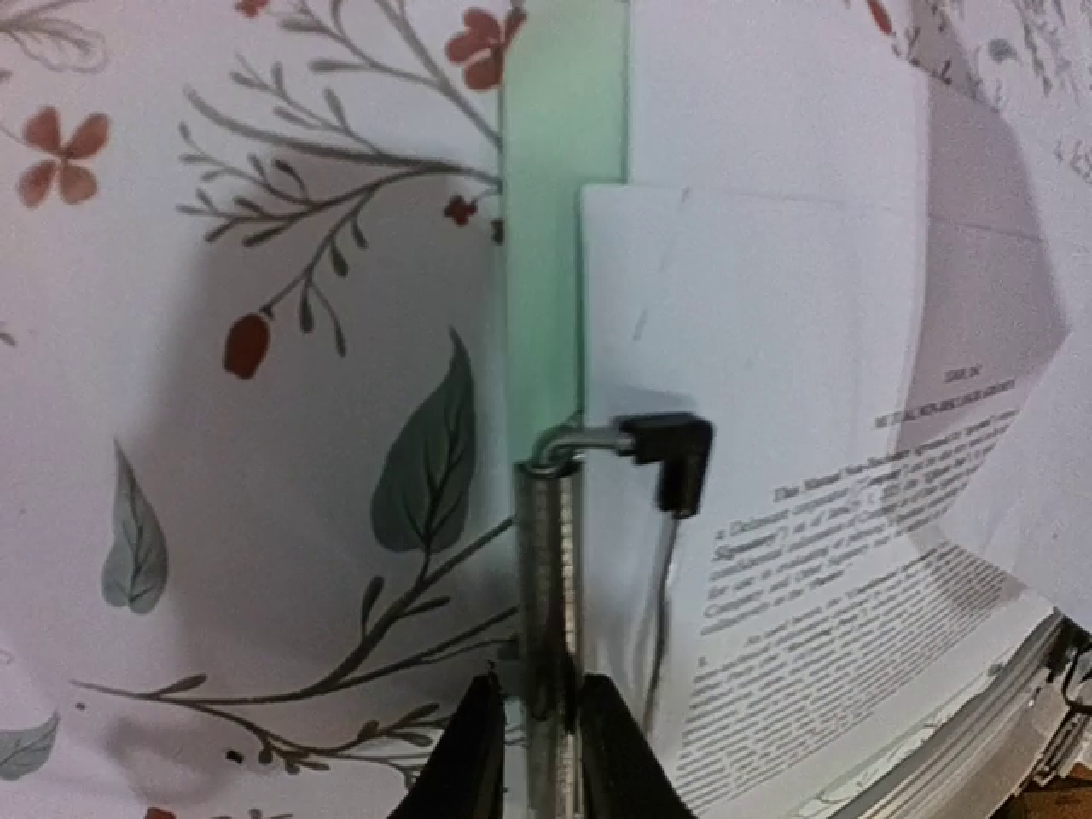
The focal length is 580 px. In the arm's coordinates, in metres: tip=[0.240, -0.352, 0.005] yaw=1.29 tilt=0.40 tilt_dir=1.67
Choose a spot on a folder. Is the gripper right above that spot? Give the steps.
Folder: at (565, 205)
Where the gripper would land: (542, 699)
Offset right in the picture ≈ 0.005 m
Offset up in the picture ≈ 0.081 m
Picture right, in the arm's axes = (cos(yaw), sin(yaw)) = (cos(1.29), sin(1.29)) = (0.277, 0.961)
Picture up, in the arm's axes = (-sin(yaw), cos(yaw)) = (-0.961, 0.277)
Move = offset right × picture right + offset up × picture up = 0.005 × (0.277, 0.961) + 0.081 × (-0.961, 0.277) = (-0.076, 0.027) m
New position = tip + move = (0.240, -0.352) + (-0.076, 0.027) = (0.164, -0.325) m
Length of the move = √((-0.076)² + 0.027²) = 0.081 m
Lined up (within 0.02 m)? 0.081 ≥ 0.02, so no
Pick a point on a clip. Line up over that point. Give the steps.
Clip: at (661, 459)
Where the gripper would land: (542, 699)
Offset right in the picture ≈ 0.019 m
Offset up in the picture ≈ 0.043 m
Picture right, in the arm's axes = (cos(yaw), sin(yaw)) = (cos(1.29), sin(1.29)) = (0.277, 0.961)
Picture up, in the arm's axes = (-sin(yaw), cos(yaw)) = (-0.961, 0.277)
Move = offset right × picture right + offset up × picture up = 0.019 × (0.277, 0.961) + 0.043 × (-0.961, 0.277) = (-0.036, 0.030) m
New position = tip + move = (0.240, -0.352) + (-0.036, 0.030) = (0.204, -0.322) m
Length of the move = √((-0.036)² + 0.030²) = 0.047 m
Lined up to begin with (within 0.02 m)? 0.047 ≥ 0.02, so no
